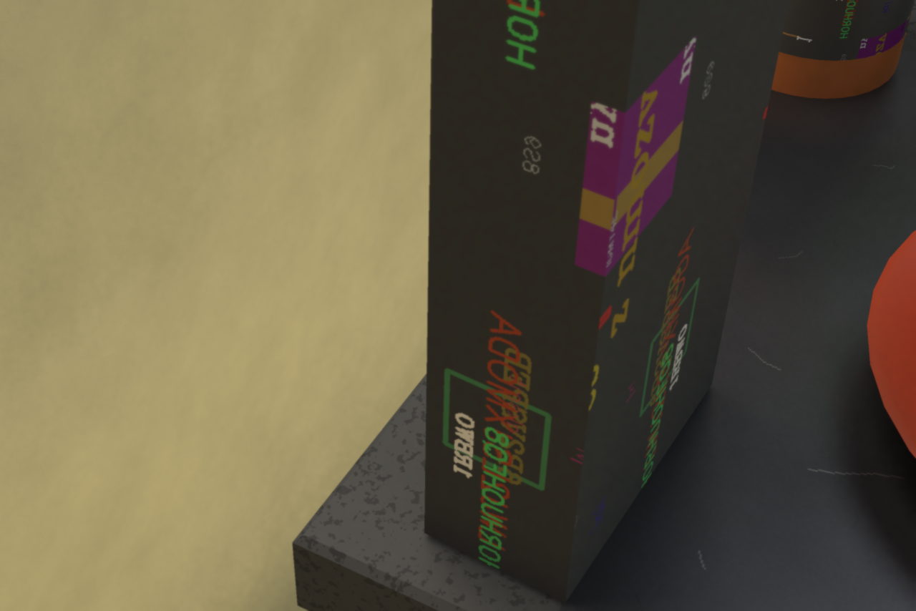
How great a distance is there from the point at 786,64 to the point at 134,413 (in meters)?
0.44

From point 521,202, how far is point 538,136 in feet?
0.05

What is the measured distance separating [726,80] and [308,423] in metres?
0.75

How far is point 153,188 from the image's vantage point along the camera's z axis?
73.9 cm

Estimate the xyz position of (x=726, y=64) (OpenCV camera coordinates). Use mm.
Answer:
(52, -47, 287)

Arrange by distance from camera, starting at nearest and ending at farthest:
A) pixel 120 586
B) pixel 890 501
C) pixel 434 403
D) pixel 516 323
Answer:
pixel 516 323 → pixel 434 403 → pixel 890 501 → pixel 120 586

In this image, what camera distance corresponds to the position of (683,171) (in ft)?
0.95

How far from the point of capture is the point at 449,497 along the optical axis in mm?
337

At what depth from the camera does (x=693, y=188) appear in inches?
11.83

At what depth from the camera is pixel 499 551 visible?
0.34m

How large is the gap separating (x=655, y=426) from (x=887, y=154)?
0.551 feet

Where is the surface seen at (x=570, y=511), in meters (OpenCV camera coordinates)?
(0.024, 0.044, 0.316)

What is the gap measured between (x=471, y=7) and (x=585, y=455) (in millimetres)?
101

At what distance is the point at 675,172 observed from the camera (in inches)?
11.21

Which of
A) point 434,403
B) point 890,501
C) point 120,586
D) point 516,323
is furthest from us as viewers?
point 120,586

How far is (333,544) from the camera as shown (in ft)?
1.15

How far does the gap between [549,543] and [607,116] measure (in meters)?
0.12

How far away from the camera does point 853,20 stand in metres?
0.47

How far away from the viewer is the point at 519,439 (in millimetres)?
311

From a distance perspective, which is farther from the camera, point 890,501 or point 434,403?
point 890,501

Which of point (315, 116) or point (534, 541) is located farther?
point (315, 116)

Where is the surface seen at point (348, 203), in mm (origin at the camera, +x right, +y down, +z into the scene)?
(-71, -66, 947)

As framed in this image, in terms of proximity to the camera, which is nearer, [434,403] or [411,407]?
[434,403]
